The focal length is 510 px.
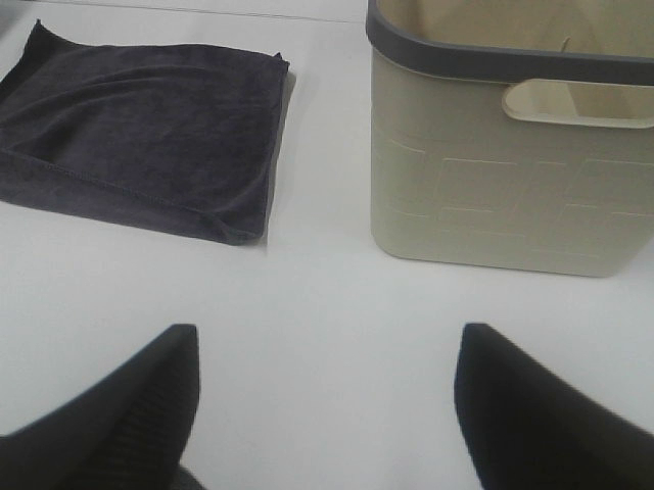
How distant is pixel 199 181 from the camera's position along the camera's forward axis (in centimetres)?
49.5

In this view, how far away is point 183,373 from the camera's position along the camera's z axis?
10.6cm

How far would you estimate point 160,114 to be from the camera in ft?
1.789

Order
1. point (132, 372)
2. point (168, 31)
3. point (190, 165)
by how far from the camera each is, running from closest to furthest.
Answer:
point (132, 372) → point (190, 165) → point (168, 31)

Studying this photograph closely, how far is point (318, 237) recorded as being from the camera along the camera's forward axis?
0.462 m

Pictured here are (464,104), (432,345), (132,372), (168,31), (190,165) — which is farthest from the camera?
(168,31)

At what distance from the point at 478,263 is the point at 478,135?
15.1 cm

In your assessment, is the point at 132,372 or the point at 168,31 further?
the point at 168,31

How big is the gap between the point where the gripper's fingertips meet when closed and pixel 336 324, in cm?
29.0

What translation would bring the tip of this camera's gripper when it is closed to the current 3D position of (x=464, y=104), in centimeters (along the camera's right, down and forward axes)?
(7.8, -10.2, 17.3)

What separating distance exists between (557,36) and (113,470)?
572 mm

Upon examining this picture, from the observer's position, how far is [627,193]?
33.8 centimetres

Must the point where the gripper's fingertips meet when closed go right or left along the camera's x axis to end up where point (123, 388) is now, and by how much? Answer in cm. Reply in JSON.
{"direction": "left", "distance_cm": 3.4}

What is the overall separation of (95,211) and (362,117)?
0.286 m

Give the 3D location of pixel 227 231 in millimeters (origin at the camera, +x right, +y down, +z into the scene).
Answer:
(-88, 3, 452)

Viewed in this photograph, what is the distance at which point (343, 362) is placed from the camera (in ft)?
1.264

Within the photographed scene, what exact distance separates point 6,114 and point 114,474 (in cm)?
57.1

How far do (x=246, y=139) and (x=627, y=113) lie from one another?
34.2cm

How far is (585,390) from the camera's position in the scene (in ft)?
1.229

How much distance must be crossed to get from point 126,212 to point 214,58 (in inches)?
9.23

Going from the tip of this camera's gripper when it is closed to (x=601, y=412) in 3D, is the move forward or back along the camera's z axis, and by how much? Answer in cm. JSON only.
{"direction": "back", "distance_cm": 3.9}

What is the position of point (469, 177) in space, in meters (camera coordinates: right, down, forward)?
(0.095, -0.034, 0.343)

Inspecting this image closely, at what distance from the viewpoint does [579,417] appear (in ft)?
0.260

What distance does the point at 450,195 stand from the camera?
1.184ft

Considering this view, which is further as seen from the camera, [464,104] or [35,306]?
[35,306]

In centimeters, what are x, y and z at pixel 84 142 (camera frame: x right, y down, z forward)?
(-24.4, -8.6, 51.9)
